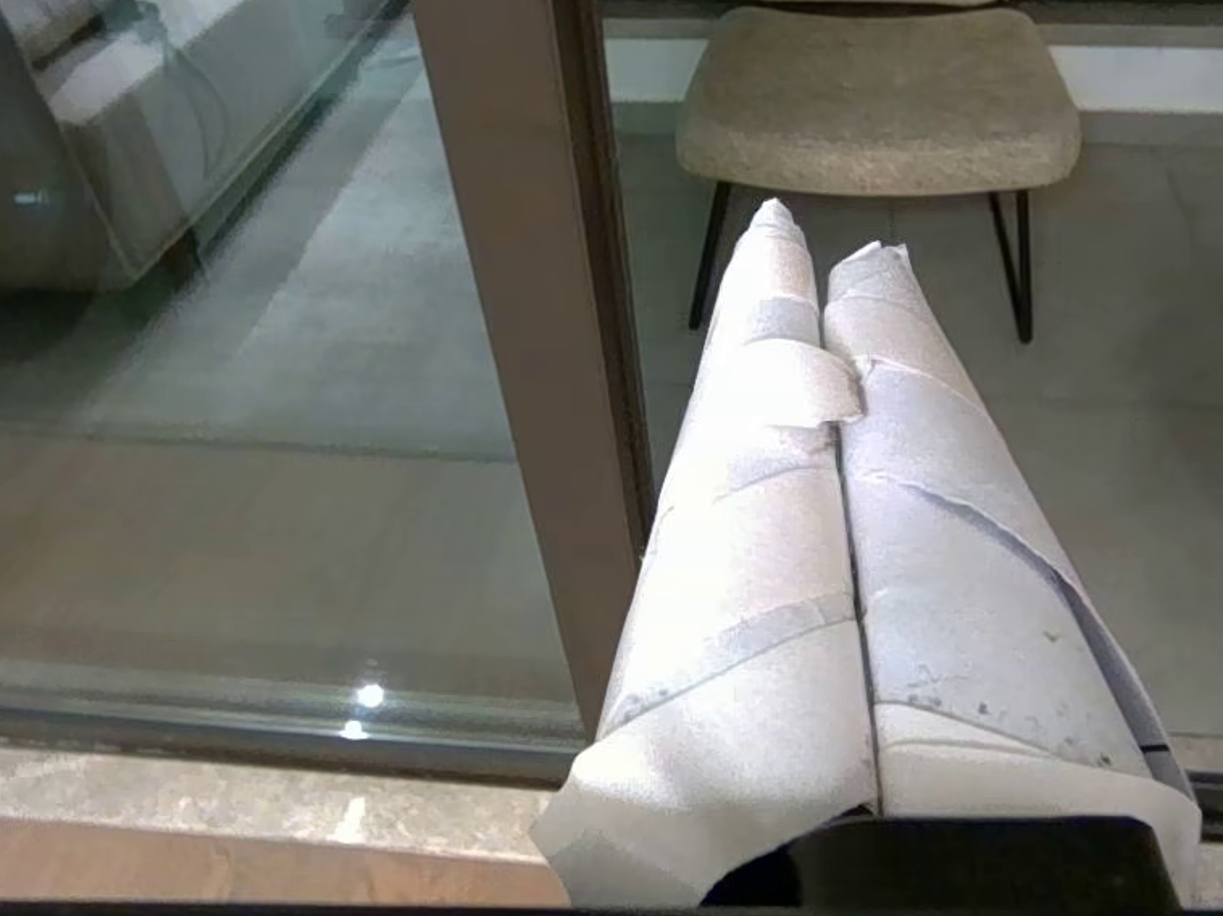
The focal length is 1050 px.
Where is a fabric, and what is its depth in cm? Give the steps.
Position in the image: (844, 104)
Endpoints: (686, 100), (1072, 103)
Size in the image = sqrt((1072 - 686)**2 + (103 - 100)**2) = 386 px
Real size ~ 58.2 cm
Distance = focal length * real size / size in the image = 1050 * 58.2 / 386 = 158.3 cm
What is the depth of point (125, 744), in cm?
115.9
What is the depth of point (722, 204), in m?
1.857
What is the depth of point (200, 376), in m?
0.811
